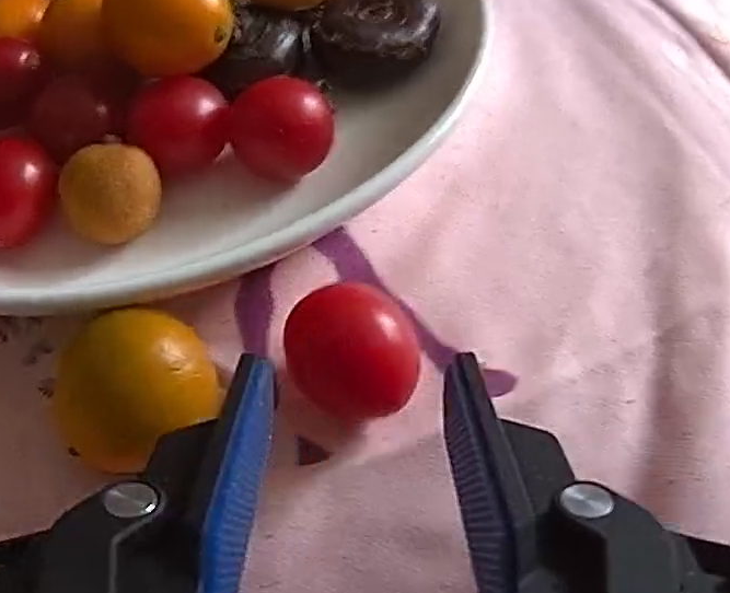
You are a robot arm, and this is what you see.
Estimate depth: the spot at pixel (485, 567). About 8.5cm
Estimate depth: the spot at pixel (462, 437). About 10.7cm
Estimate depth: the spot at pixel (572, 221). About 20.2cm
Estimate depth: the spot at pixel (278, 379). About 16.7cm
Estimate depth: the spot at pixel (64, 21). About 17.9cm
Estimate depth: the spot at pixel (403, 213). About 19.9cm
